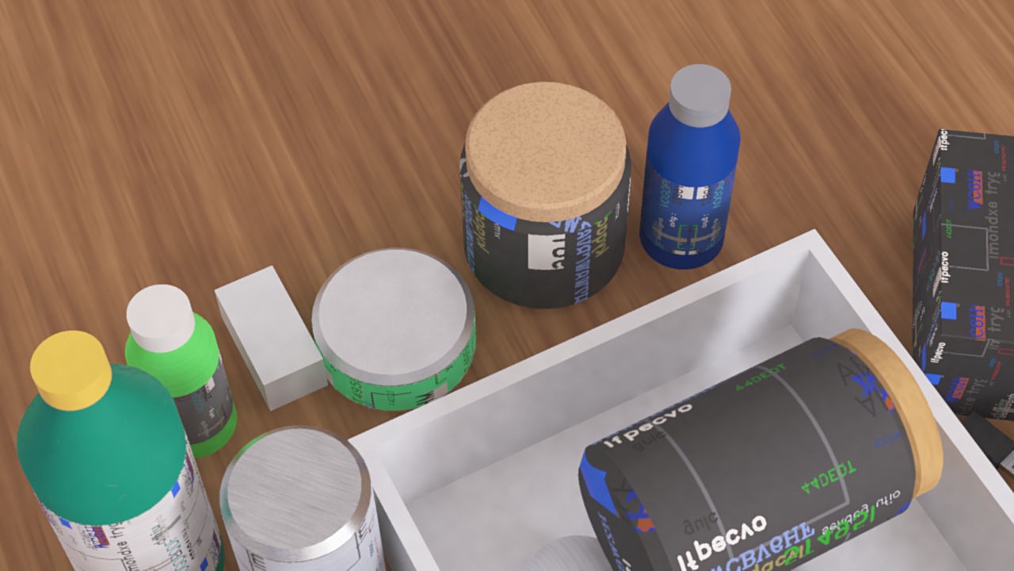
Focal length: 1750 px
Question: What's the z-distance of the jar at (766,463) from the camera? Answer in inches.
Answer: ~29.2 inches

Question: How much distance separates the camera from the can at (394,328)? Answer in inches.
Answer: ~35.5 inches

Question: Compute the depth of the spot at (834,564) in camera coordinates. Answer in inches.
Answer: ~34.0 inches

